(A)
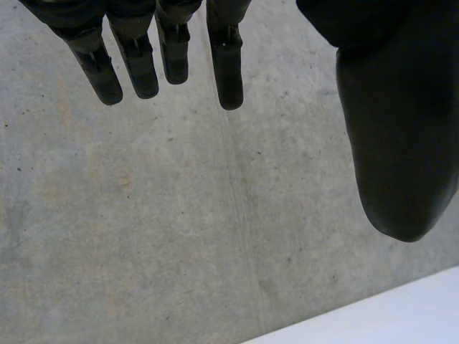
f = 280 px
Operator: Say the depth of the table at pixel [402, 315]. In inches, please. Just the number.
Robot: 24.7
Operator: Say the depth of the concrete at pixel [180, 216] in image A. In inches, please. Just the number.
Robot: 25.1
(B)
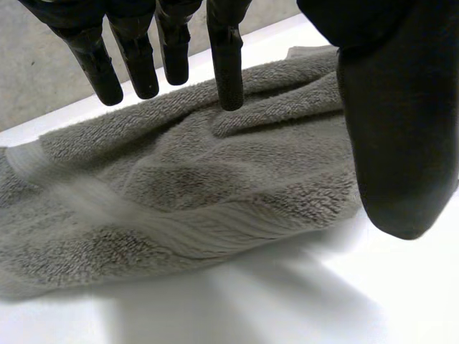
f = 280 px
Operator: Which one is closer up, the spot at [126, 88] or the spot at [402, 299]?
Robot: spot at [402, 299]
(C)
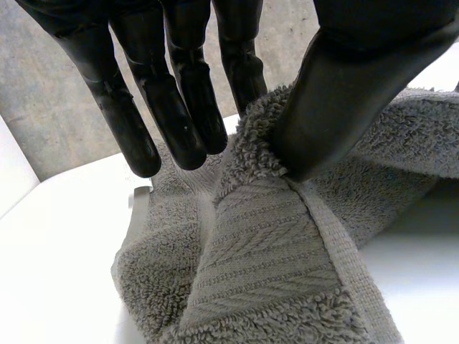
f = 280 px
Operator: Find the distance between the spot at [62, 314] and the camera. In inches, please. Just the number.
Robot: 10.0
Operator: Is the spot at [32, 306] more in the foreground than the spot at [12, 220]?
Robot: yes
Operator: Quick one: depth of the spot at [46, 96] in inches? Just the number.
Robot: 23.2
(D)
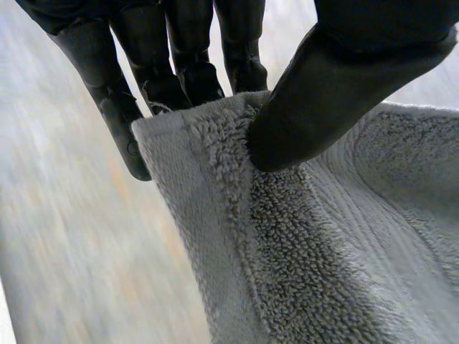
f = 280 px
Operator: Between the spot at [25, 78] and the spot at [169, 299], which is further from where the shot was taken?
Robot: spot at [25, 78]
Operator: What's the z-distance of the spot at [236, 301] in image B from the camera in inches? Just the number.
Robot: 9.1
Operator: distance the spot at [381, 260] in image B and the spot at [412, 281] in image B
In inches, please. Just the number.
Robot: 1.0
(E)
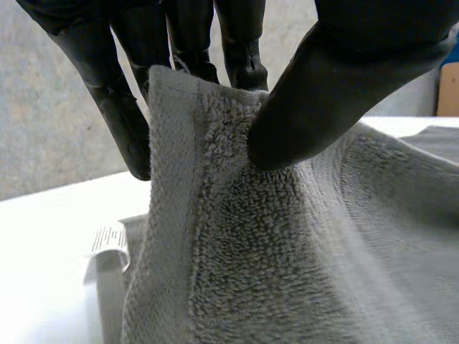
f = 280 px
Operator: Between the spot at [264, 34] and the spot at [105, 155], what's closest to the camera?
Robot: spot at [105, 155]
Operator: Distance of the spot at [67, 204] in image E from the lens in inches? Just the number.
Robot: 17.3
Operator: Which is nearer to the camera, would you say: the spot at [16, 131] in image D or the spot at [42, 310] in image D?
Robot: spot at [42, 310] in image D
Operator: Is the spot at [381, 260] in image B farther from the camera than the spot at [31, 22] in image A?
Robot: no
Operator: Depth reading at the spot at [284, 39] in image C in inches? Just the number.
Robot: 26.6
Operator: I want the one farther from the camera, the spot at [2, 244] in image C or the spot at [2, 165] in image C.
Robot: spot at [2, 165] in image C
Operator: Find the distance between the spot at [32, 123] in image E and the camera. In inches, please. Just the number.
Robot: 19.4
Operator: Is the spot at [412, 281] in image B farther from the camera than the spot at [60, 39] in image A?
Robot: no
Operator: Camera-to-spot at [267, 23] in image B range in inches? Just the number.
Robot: 33.7
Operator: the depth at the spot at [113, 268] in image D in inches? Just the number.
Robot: 18.6
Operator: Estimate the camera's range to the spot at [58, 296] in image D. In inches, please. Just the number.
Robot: 17.9
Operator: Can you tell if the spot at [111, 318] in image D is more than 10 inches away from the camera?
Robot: yes
